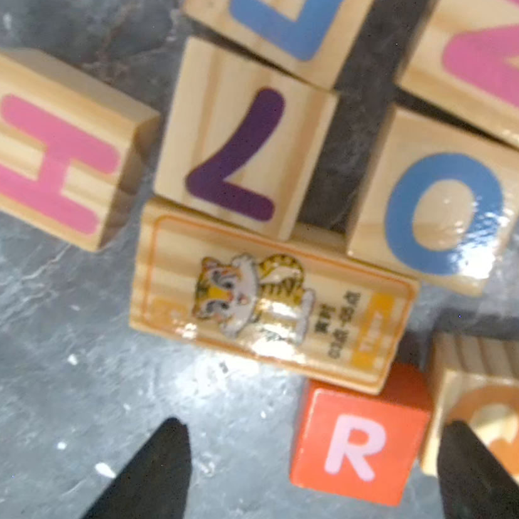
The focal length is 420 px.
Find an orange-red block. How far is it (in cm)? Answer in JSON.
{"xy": [360, 436], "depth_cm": 10.1}
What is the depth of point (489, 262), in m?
0.087
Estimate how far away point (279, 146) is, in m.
0.081
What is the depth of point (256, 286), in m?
0.091
